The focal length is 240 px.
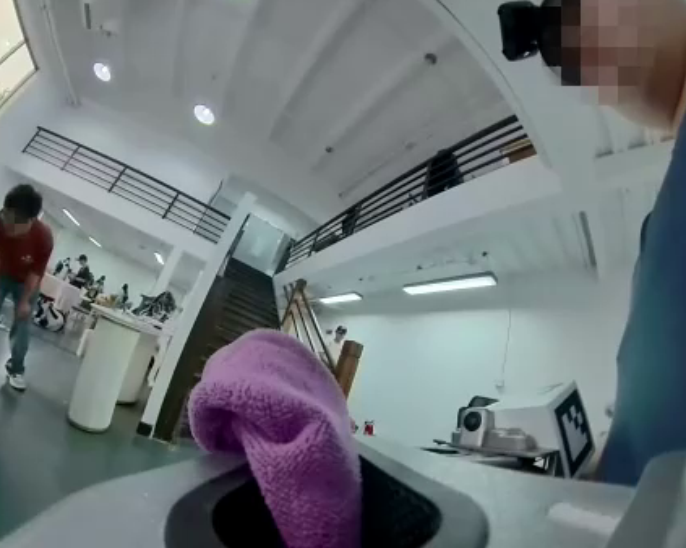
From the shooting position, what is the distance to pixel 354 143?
5.599 meters

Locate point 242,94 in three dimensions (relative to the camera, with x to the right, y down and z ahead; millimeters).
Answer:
(-2177, -4186, 4857)

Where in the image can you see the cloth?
(291, 441)

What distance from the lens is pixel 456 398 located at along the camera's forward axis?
236.3cm

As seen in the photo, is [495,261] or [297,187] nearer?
[495,261]

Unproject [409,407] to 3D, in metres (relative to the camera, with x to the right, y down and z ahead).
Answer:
(0.859, 1.642, 2.716)

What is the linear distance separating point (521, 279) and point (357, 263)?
2075mm

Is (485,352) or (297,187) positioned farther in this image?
(297,187)

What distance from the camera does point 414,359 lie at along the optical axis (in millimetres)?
3085

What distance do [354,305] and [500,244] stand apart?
299.5cm

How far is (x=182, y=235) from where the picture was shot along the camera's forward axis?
5.105 metres

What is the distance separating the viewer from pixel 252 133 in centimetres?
586.5

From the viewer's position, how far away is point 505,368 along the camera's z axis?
2.159 meters

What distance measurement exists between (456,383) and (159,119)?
27.153 ft

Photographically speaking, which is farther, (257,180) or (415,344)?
(257,180)

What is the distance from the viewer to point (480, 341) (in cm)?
253.4

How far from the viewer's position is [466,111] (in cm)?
406.1

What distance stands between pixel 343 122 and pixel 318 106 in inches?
24.74
